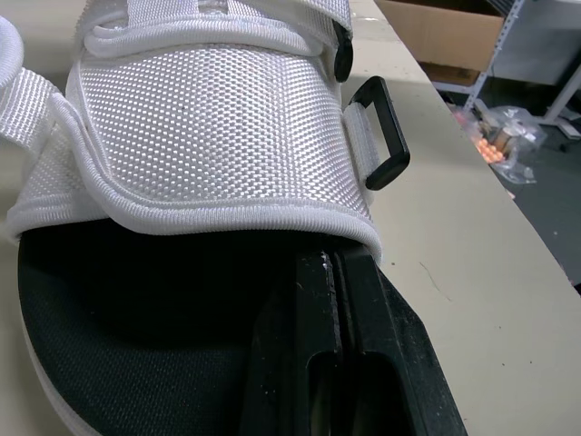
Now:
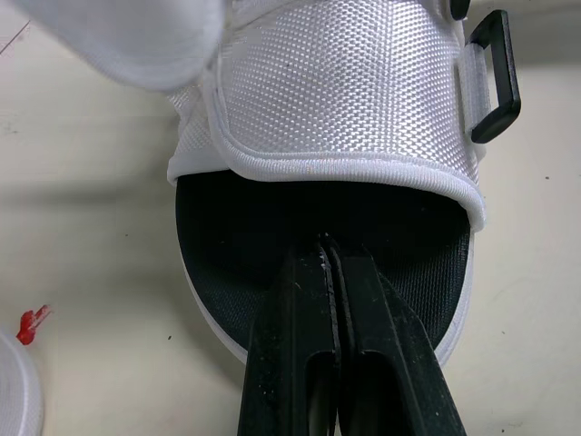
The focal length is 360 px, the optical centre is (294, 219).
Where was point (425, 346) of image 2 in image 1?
on the gripper
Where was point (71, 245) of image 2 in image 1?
out of view
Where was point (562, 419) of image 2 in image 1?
out of view
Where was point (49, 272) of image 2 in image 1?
out of view
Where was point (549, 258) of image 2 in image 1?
hidden
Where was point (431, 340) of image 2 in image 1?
on the gripper
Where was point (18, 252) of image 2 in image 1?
out of view
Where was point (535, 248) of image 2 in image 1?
hidden
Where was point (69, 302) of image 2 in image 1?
out of view
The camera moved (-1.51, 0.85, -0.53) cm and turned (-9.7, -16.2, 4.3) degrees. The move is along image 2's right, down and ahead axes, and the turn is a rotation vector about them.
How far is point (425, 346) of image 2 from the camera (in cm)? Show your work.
Same point in image 1: it moves with the camera, so can't triangulate
Estimated depth ≈ 6.1 cm
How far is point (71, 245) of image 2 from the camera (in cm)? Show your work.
Same point in image 1: out of view, so can't triangulate
Estimated depth ≈ 12.8 cm
